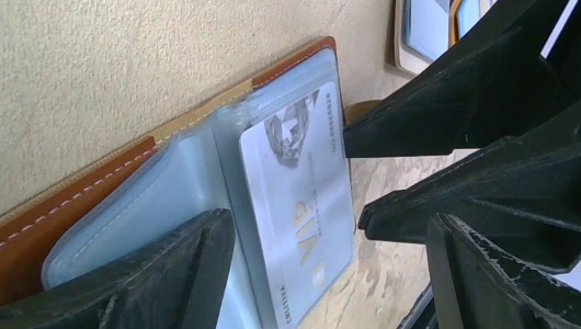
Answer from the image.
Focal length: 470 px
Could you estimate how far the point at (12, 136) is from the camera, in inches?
4.1 inches
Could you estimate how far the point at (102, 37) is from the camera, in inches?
4.7 inches
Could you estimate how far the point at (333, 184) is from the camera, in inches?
7.6 inches
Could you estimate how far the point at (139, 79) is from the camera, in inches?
5.1 inches
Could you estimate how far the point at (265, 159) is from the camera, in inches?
6.1 inches
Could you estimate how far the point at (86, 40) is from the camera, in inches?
4.5 inches
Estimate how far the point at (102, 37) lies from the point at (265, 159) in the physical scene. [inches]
2.4 inches
